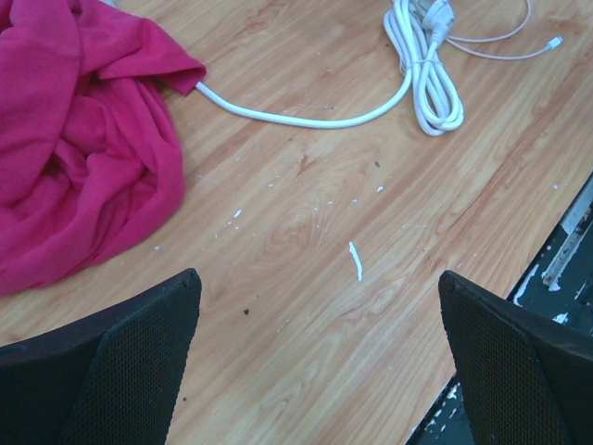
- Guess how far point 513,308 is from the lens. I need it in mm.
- Roughly 101 millimetres.
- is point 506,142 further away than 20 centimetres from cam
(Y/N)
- Y
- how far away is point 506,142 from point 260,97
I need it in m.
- 0.242 metres
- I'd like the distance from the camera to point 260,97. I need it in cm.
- Roughly 39.6 centimetres.
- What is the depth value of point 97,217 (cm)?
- That's 29.6 centimetres.
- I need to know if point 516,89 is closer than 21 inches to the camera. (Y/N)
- Y
